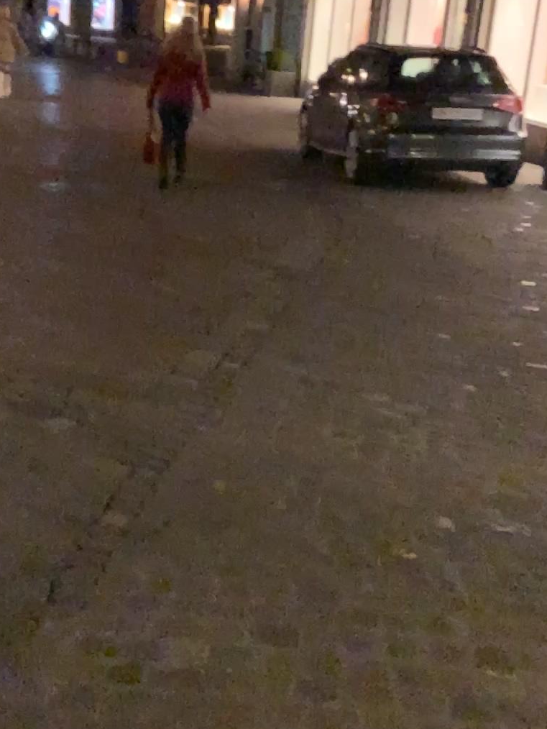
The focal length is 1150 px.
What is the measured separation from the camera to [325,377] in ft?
15.6

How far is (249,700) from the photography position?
243 cm

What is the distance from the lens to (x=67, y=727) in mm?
2307

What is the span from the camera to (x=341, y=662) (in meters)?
2.59

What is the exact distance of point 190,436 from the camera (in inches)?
156

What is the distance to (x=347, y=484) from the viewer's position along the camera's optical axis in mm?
3611

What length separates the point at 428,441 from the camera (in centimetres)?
405

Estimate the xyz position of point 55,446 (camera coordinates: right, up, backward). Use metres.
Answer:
(-0.71, -0.27, -3.76)

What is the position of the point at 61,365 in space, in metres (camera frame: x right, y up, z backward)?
(-0.86, -0.01, -4.64)

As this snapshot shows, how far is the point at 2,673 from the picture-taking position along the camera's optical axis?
247cm

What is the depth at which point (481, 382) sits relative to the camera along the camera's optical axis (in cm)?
480
